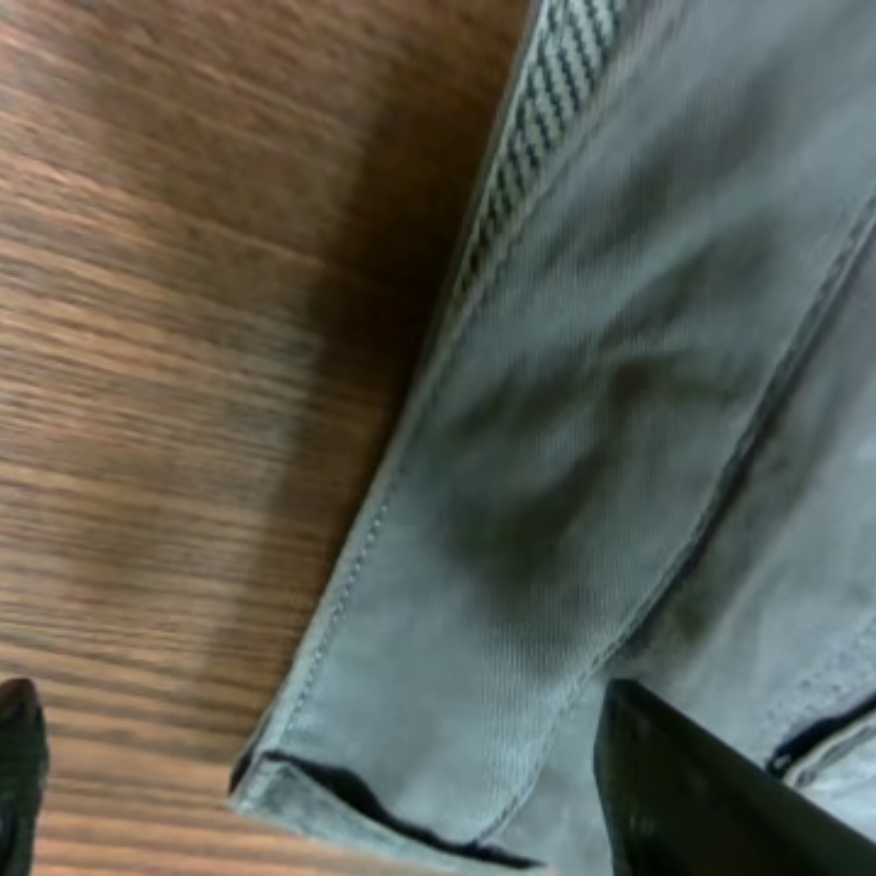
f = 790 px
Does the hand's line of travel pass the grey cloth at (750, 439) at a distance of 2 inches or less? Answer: No
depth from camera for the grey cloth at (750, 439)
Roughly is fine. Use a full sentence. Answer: The grey cloth at (750, 439) has a depth from the camera of 4 inches.
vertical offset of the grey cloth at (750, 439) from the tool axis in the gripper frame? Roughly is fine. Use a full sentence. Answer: In the end effector's frame, the vertical correction needed to align with the grey cloth at (750, 439) is 1 inch up.
